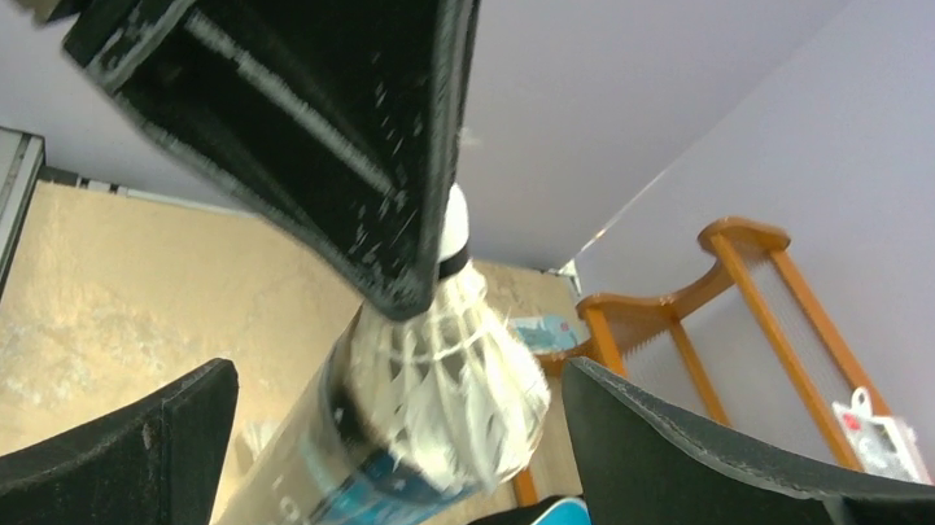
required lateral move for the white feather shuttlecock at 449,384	Right.
